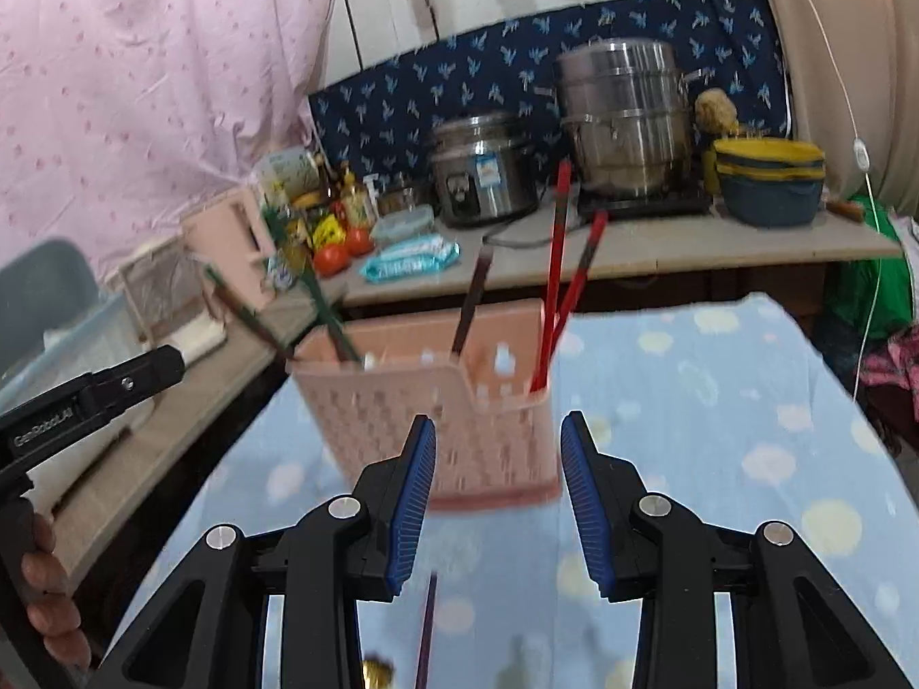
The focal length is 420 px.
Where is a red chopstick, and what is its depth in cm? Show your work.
Pixel: (576, 287)
Opposite edges: (548, 361), (604, 210)
Apparent span = √((604 − 548)² + (361 − 210)²) = 161 px
Physical span ≈ 11.2 cm
Depth = focal length × physical span / apparent span = 420 × 11.2 / 161 = 29.2 cm
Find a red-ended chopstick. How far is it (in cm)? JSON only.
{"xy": [428, 613], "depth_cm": 23.8}
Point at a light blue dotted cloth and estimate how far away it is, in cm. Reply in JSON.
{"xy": [731, 419], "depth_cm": 33.8}
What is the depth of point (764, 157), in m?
0.57
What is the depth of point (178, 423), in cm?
43.1
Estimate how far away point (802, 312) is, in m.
0.71
